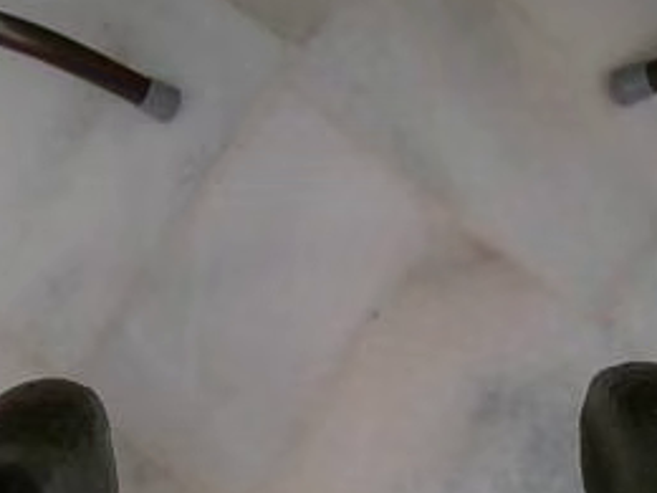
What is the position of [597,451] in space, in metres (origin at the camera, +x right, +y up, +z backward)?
(0.026, -0.020, -0.101)

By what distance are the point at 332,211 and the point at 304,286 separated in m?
0.057

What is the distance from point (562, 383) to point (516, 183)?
0.139m

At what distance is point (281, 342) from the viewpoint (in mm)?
684

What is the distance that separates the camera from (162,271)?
27.54 inches

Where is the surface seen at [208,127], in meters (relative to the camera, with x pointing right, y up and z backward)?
(-0.086, 0.083, -0.732)

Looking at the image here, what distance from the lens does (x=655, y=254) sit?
0.697 metres

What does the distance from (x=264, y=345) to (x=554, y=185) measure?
0.224 metres

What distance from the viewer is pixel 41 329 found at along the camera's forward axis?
0.689 metres

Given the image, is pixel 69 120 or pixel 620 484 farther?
pixel 69 120

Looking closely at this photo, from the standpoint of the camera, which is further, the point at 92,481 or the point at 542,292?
the point at 542,292

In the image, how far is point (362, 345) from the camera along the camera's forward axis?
2.238 ft

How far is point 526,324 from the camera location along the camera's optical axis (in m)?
0.684

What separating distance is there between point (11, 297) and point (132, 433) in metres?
0.131

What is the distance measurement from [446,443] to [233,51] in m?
0.318

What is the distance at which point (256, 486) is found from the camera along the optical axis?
0.656 metres

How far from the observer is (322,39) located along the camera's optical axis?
75.2cm

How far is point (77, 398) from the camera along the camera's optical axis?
0.314 ft

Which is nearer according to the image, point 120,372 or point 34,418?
point 34,418

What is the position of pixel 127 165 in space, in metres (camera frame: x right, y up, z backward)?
(-0.143, 0.056, -0.724)

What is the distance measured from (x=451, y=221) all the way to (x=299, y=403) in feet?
0.529
